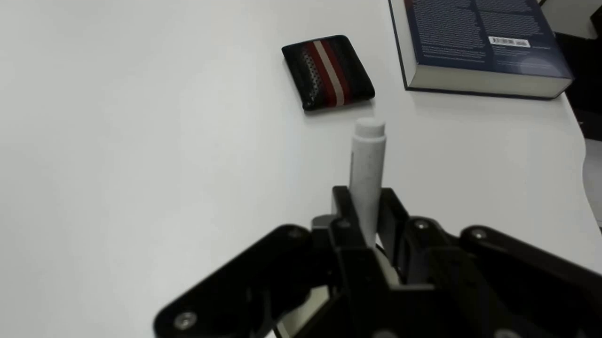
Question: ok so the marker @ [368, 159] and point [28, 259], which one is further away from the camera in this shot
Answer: point [28, 259]

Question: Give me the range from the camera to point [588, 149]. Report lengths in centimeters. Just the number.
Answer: 68.2

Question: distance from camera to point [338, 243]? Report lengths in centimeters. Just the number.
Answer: 11.6

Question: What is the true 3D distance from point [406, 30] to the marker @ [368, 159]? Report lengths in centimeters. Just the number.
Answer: 36.9

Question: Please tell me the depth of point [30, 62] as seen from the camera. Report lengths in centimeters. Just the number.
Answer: 40.6

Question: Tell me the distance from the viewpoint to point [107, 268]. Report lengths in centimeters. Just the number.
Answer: 30.7

